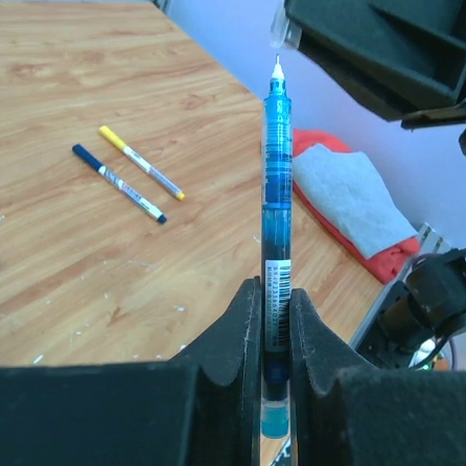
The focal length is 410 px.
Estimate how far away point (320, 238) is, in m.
0.61
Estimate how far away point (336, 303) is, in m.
0.55
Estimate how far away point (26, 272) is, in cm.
37.6
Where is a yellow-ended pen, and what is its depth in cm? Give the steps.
Location: (107, 133)
Edges: (100, 127), (183, 198)
Span in the image = √((183 − 100)² + (198 − 127)²) = 109 px
True span ≈ 14.4 cm
Distance from the camera = focal length × true span / span in the image = 410 × 14.4 / 109 = 54.2 cm
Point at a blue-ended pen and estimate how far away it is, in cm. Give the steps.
Location: (78, 148)
Edges: (74, 146), (165, 221)
Span in the image = √((165 − 74)² + (221 − 146)²) = 118 px
True span ≈ 14.2 cm
Distance from the camera = focal length × true span / span in the image = 410 × 14.2 / 118 = 49.3 cm
